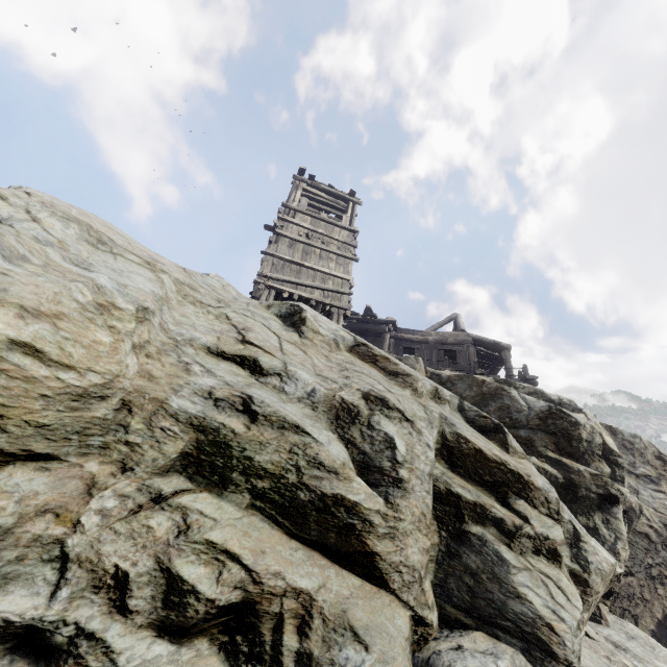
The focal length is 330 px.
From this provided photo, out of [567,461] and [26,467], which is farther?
[567,461]

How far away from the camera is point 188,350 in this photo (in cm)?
300

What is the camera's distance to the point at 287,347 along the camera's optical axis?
3.79 m

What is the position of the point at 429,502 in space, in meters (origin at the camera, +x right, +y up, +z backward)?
(0.97, -1.70, -3.35)

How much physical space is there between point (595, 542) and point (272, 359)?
212 inches

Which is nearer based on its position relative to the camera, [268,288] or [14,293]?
[14,293]

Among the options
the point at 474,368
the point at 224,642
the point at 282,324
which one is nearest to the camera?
the point at 224,642

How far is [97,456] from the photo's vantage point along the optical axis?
7.11ft

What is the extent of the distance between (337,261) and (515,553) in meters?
11.6

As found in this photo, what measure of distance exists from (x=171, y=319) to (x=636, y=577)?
10249mm

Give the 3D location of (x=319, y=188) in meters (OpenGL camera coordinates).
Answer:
(-0.62, 6.40, -14.69)

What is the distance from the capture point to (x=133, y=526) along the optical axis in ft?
6.75

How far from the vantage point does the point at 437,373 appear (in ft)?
25.6

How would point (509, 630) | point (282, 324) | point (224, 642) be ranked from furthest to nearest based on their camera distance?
point (282, 324), point (509, 630), point (224, 642)

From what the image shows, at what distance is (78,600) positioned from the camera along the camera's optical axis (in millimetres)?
1787

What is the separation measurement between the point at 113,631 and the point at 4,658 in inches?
18.7

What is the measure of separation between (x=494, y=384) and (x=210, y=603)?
21.6ft

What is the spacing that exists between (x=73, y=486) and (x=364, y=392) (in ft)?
8.10

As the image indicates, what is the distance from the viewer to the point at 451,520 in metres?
3.85

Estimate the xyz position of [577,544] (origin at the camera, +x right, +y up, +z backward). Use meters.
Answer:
(3.26, -2.81, -4.45)

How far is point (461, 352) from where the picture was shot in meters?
19.7

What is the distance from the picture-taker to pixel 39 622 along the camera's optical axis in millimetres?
1685

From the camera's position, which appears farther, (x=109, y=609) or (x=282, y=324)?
(x=282, y=324)
